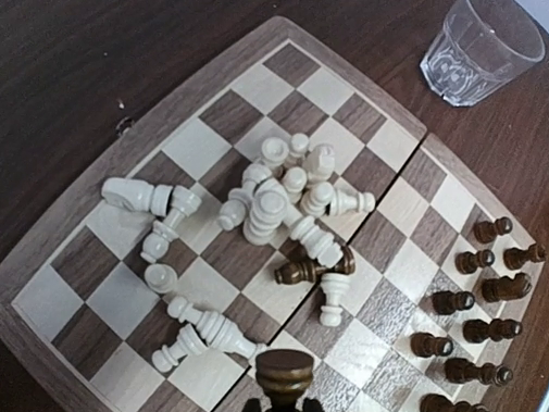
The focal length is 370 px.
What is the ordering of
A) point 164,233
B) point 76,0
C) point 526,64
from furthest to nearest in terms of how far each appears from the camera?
1. point 76,0
2. point 526,64
3. point 164,233

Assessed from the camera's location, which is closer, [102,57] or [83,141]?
[83,141]

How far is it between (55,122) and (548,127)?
471 mm

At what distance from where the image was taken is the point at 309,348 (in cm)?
18.7

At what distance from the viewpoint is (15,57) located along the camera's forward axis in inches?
9.25

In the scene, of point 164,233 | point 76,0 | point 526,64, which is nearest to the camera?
point 164,233

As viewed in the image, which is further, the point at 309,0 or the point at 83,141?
the point at 309,0

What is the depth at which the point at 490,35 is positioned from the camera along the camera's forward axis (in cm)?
21.4

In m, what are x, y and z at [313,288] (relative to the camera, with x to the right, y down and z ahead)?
(0.022, 0.045, 0.198)

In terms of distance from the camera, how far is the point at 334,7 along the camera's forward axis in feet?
1.006

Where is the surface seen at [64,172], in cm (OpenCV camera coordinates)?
(-13.9, -2.4, 21.6)

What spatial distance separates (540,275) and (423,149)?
0.547ft

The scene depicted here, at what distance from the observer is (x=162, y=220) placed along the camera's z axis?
0.627ft

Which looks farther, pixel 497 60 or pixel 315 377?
pixel 497 60

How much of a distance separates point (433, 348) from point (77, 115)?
0.273 meters

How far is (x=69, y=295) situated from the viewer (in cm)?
17.2

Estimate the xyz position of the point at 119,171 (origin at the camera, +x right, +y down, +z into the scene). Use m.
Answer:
(-0.090, -0.021, 0.198)

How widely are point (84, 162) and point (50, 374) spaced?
13.5 centimetres

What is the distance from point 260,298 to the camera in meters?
0.190

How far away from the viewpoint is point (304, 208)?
0.201 metres

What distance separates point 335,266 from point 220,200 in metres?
0.073

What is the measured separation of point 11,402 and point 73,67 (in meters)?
0.240

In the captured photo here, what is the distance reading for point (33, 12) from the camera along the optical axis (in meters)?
0.251
